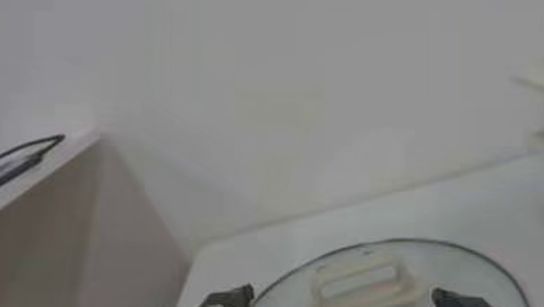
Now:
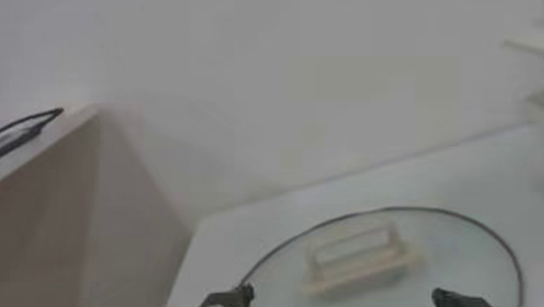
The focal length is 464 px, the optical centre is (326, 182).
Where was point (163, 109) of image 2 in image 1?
[165, 136]
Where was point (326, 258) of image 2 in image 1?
[332, 293]
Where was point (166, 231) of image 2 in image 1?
[165, 259]
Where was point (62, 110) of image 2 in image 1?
[64, 136]
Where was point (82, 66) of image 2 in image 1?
[85, 93]
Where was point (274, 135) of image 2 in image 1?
[277, 164]
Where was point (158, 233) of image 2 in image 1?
[156, 260]
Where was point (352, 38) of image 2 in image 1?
[356, 68]
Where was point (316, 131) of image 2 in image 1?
[319, 160]
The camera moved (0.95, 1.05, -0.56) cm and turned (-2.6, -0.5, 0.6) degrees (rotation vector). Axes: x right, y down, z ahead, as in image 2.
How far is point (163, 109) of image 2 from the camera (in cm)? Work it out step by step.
Same point in image 1: (165, 136)
Lens distortion: small
With the camera's turn undone = (165, 136) rotated by (2.6, 0.5, -0.6) degrees = (168, 116)
Shift in y = 116 - 109 = 7 px, too small to triangulate
Depth by eye ≈ 63.3 cm
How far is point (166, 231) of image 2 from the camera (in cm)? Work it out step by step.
Same point in image 1: (165, 259)
Lens distortion: small
With the camera's turn undone = (165, 259) rotated by (2.6, 0.5, -0.6) degrees = (171, 239)
Shift in y = 239 - 231 = 8 px, too small to triangulate
Depth by eye ≈ 70.8 cm
